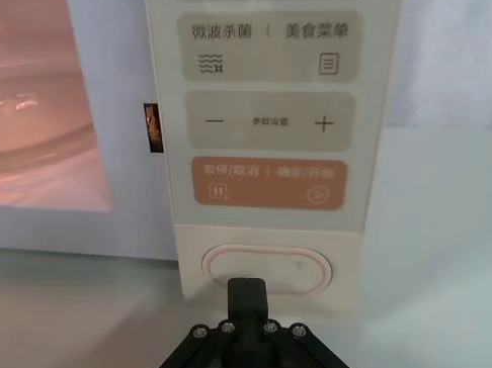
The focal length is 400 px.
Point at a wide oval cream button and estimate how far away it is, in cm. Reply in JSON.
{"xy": [291, 270], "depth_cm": 17.7}
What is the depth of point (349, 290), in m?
0.180
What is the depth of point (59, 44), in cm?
45.5
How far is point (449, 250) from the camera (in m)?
0.242
